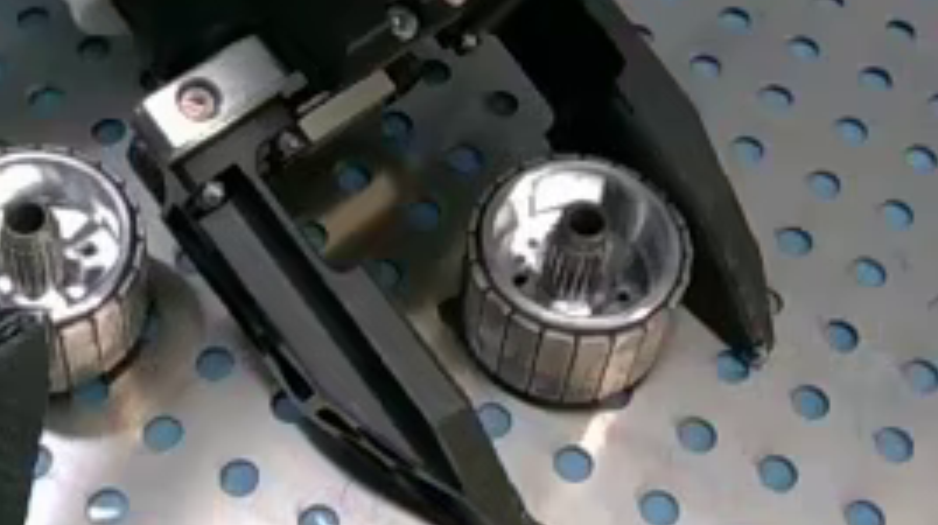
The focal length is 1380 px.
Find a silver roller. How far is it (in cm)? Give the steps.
Location: (579, 253)
Edge pixels: (522, 395), (617, 165)
Size in pixels = √((617 − 522)² + (395 − 165)²) = 249 px
Real size ≈ 4.1 cm
Distance from the camera = focal length × real size ÷ size in pixels = 1380 × 4.1 ÷ 249 = 22.7 cm
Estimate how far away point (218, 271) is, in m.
0.209
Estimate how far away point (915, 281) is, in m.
0.242
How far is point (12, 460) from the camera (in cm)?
9.6
